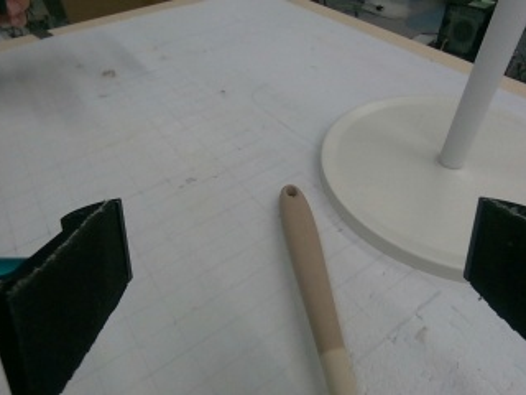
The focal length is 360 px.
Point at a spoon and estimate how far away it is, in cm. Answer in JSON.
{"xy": [311, 272], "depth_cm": 21.6}
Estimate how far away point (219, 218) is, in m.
0.265
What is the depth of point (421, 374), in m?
0.182
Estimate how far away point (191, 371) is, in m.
0.188
